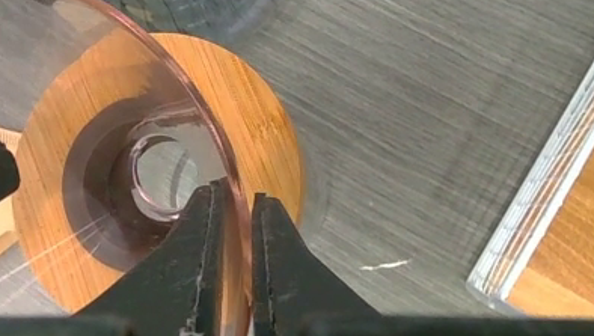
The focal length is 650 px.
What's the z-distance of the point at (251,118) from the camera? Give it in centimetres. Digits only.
19.9
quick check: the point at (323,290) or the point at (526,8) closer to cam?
point at (323,290)
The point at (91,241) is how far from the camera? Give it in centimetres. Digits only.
20.2
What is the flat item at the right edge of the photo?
A clear-edged tray or box, orange-brown inside
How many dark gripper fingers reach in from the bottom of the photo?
Two
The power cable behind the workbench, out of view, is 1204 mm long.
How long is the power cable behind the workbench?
The power cable behind the workbench is 1204 mm long.
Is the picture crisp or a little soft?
A little soft
